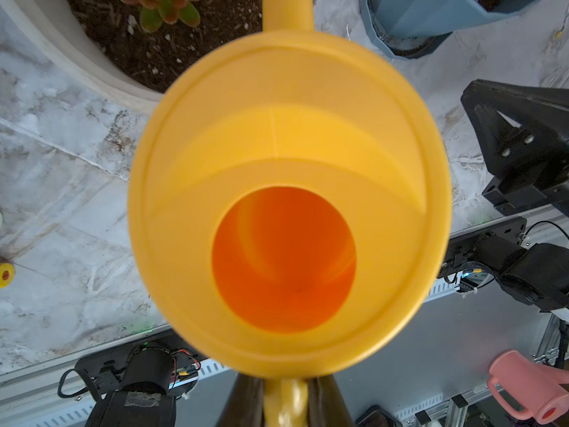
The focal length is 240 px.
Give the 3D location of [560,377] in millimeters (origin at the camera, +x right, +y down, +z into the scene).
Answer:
(648, 358, 536)

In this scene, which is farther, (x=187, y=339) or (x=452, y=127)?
(x=452, y=127)

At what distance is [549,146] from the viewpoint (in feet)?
0.598

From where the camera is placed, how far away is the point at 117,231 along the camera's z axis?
12.05 inches

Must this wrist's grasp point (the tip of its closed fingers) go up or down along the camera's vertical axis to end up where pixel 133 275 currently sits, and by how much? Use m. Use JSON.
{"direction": "down", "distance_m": 0.027}

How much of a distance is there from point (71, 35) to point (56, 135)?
0.161 metres

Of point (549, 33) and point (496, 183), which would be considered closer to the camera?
point (496, 183)

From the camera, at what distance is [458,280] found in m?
0.482

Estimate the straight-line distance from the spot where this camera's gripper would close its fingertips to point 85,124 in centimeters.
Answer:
31.1

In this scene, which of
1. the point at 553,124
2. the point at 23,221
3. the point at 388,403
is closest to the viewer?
the point at 553,124

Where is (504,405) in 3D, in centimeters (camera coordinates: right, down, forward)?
(54.5, 44.3, 56.4)

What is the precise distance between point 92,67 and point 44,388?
459 mm

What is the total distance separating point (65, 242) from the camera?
0.297 m

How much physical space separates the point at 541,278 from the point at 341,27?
422mm

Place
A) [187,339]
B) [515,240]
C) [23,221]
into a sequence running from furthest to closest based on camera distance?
[515,240] → [23,221] → [187,339]

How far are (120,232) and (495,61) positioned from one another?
1.843 feet

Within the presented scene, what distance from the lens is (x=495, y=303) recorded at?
21.10 inches

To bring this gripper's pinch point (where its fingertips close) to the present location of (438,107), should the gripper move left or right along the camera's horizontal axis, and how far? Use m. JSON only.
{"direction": "right", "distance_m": 0.223}

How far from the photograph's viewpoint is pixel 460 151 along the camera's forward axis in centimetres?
38.2

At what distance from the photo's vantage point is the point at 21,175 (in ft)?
0.871

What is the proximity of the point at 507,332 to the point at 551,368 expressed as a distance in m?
0.113

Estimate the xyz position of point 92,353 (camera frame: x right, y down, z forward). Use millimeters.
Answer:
(-288, 198, 352)

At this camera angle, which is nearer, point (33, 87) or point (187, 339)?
point (187, 339)

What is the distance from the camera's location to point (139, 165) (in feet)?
0.207

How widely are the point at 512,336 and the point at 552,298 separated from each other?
1.332 ft

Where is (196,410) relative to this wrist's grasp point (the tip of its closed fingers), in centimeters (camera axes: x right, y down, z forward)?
(-16.5, 29.2, 34.2)

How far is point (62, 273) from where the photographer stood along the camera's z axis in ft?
1.006
